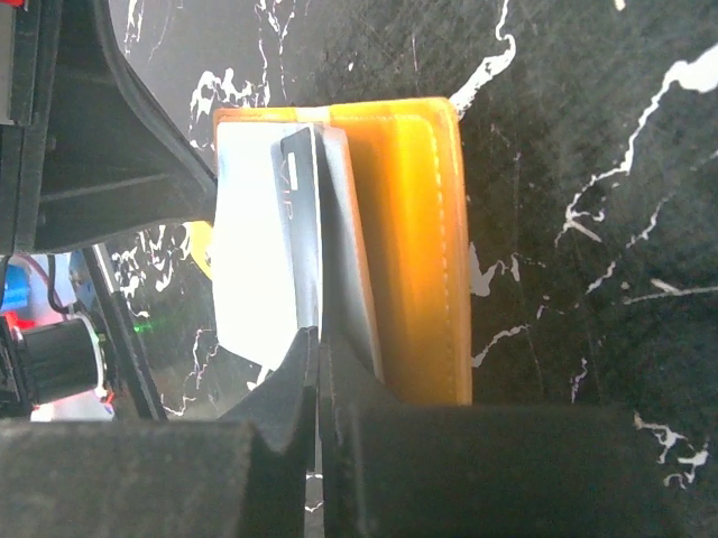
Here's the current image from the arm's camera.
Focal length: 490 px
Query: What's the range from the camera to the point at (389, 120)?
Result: Close to 4.6 in.
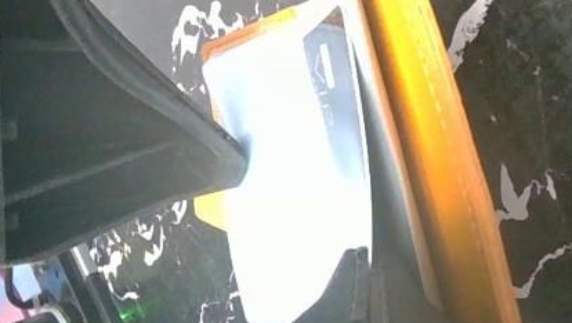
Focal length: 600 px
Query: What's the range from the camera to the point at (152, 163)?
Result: Close to 7.3 in.
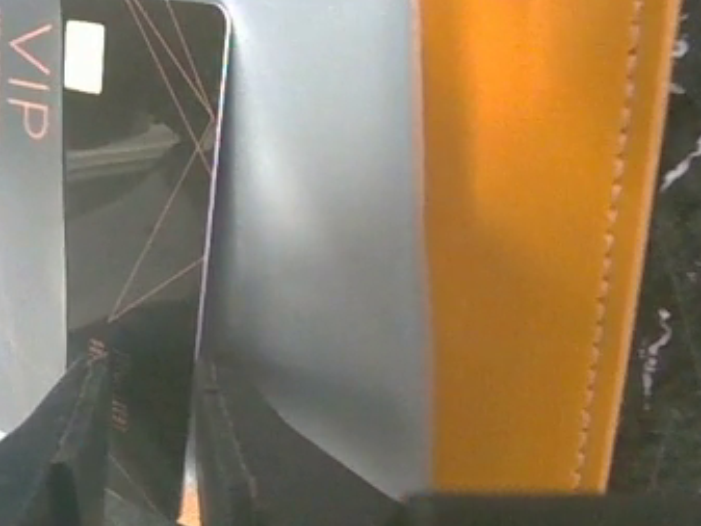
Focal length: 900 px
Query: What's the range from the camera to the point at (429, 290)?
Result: Close to 4.9 in.
